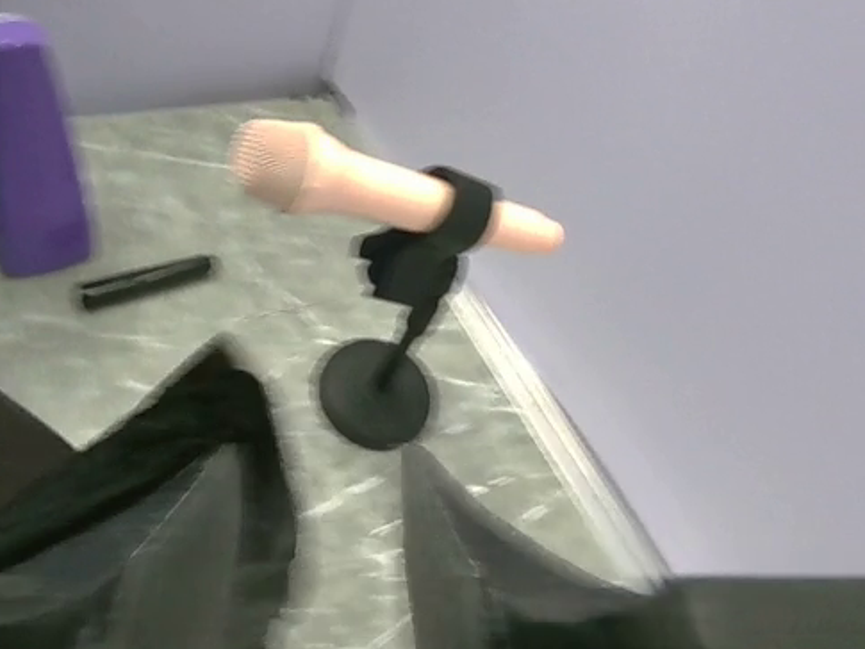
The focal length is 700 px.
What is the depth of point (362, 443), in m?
0.60
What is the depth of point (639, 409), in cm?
61.9
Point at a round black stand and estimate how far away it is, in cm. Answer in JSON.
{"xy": [375, 396], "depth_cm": 61.9}
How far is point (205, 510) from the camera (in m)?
0.11
